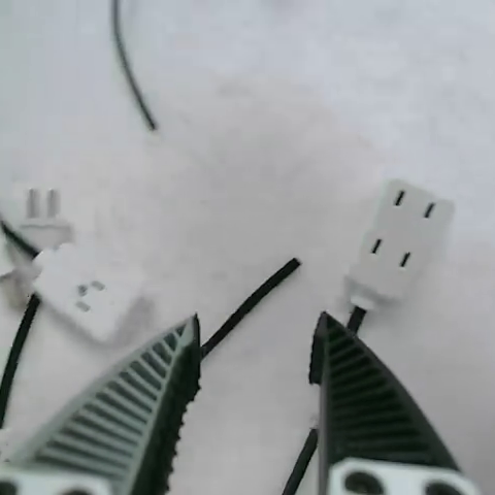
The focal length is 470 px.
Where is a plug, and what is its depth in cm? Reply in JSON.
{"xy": [414, 219], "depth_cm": 19.1}
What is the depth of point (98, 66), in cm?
21.5
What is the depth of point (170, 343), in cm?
12.3
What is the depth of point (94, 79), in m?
0.215
